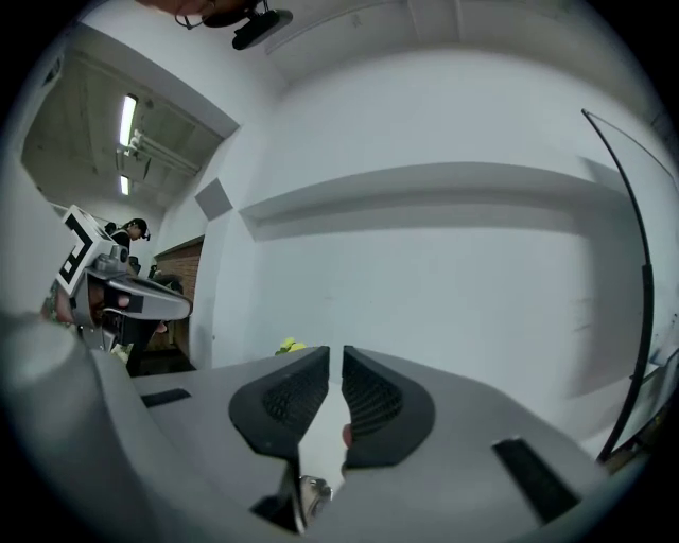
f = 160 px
> Camera-to-point [261, 163] range? Roughly is fine.
It's about 82 centimeters away.
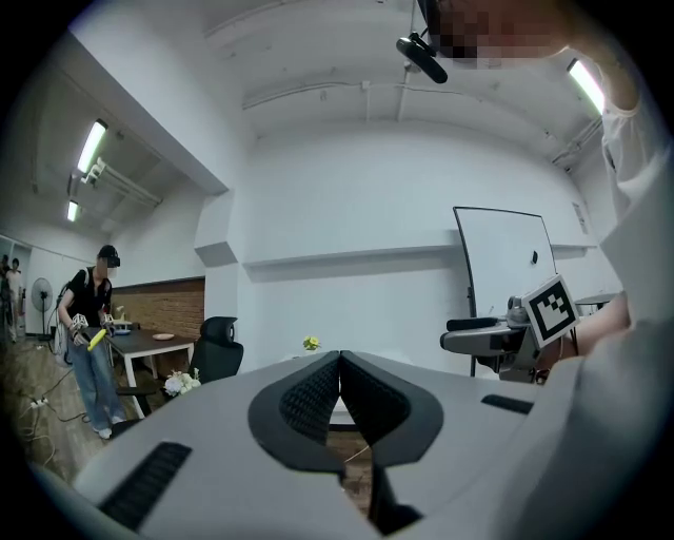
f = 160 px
> Camera-to-point [260, 276] range? Roughly is fine.
It's about 133 centimeters away.
